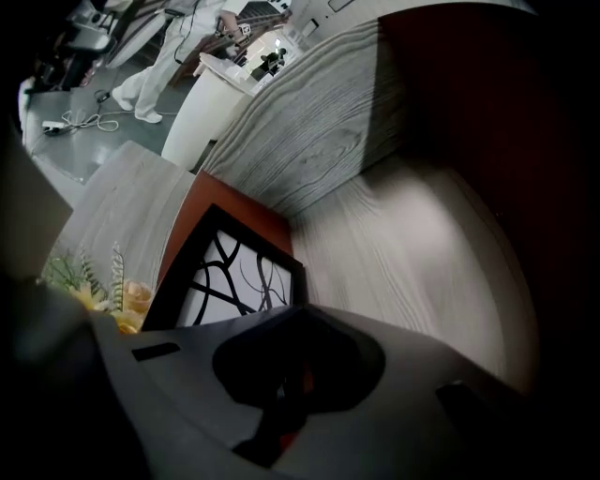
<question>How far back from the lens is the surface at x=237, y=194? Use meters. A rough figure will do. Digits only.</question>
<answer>0.15</answer>
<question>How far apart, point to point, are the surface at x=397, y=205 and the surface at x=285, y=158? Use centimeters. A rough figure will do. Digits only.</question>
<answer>12</answer>
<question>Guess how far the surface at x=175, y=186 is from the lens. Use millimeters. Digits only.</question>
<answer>377</answer>
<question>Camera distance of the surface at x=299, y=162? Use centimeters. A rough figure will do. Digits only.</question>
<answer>14</answer>
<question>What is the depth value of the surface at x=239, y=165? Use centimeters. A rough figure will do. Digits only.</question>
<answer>12</answer>
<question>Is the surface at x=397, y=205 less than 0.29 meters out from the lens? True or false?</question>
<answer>True.</answer>
